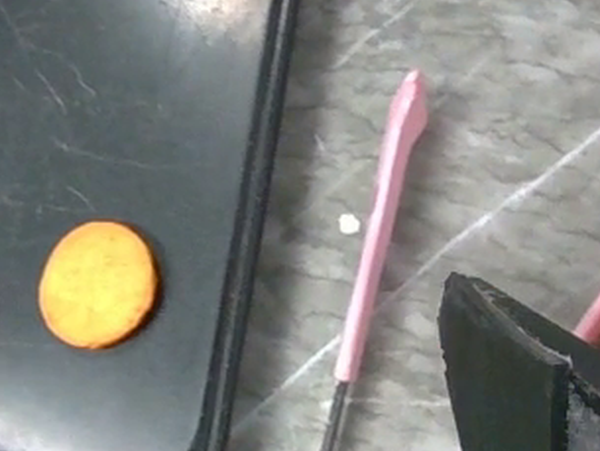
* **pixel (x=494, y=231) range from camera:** 0.273 metres
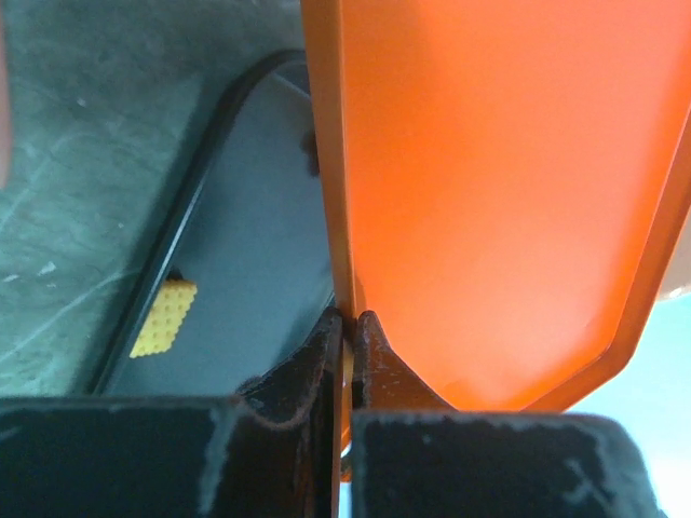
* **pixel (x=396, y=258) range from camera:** 0.166 metres
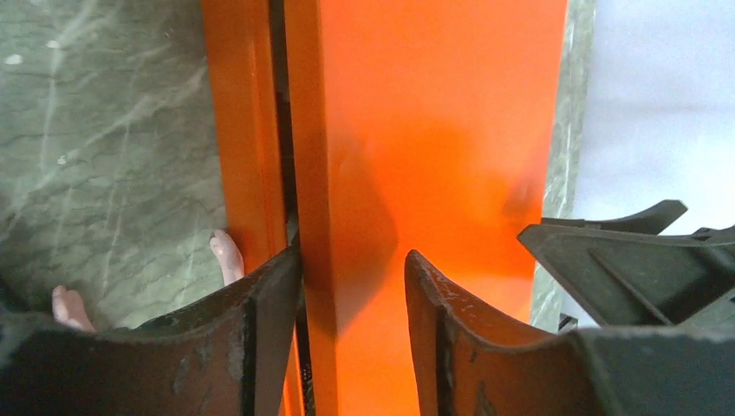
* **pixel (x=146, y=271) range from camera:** 0.172 metres
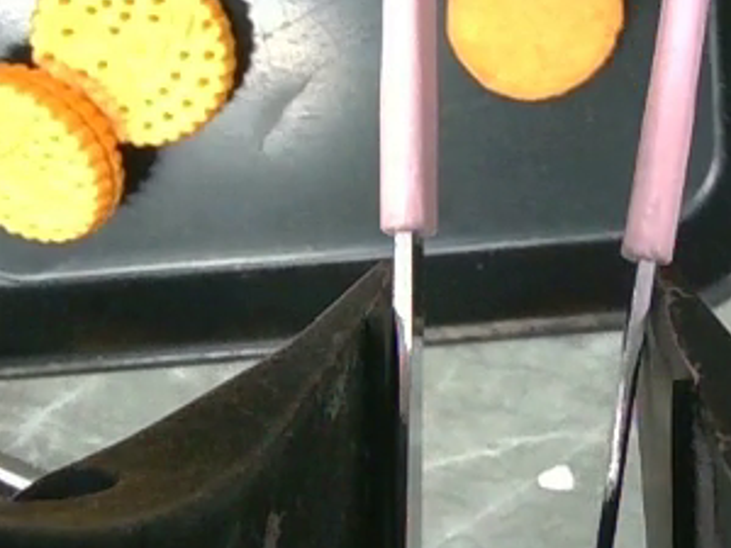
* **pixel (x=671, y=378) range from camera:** 0.101 metres
